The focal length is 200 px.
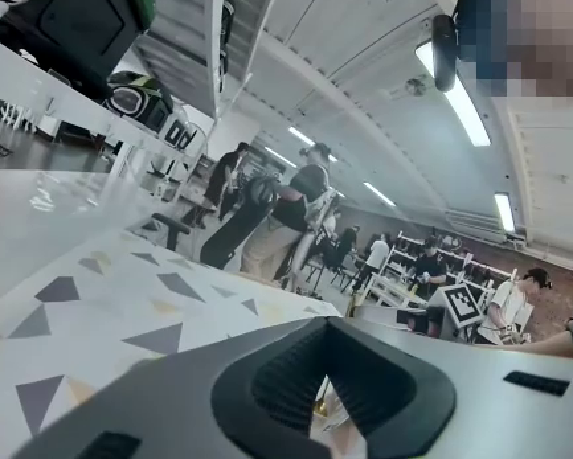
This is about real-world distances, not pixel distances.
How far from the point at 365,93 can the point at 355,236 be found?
2882 millimetres

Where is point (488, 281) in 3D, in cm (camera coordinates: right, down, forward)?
(372.8, 107.1, 253.8)

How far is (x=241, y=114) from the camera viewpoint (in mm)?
5049

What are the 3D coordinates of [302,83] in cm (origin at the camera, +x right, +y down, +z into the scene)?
(17.8, -236.8, 277.9)

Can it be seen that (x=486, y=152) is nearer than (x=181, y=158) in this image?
No

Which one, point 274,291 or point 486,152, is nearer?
point 274,291

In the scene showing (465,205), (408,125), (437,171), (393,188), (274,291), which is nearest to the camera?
(274,291)

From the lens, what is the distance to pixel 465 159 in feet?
6.841

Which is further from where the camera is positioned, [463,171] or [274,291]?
[463,171]

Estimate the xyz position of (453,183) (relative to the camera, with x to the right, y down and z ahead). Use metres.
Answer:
(3.009, -0.831, 2.786)

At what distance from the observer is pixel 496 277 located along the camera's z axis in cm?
246.5

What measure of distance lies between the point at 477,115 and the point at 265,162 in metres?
4.631

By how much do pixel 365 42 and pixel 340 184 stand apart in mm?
2961

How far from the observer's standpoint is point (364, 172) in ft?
14.734

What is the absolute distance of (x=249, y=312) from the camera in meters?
0.485

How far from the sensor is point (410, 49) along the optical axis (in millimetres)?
1226

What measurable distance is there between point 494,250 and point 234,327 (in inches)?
190.97

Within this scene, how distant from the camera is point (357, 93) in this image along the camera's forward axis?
2315mm

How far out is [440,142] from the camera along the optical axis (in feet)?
7.099

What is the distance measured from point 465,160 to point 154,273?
3533 millimetres

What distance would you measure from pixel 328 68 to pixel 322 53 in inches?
9.48

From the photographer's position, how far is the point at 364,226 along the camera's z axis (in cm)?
417.9

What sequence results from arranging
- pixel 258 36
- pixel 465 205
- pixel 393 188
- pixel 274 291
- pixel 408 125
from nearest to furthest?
1. pixel 274 291
2. pixel 258 36
3. pixel 408 125
4. pixel 465 205
5. pixel 393 188
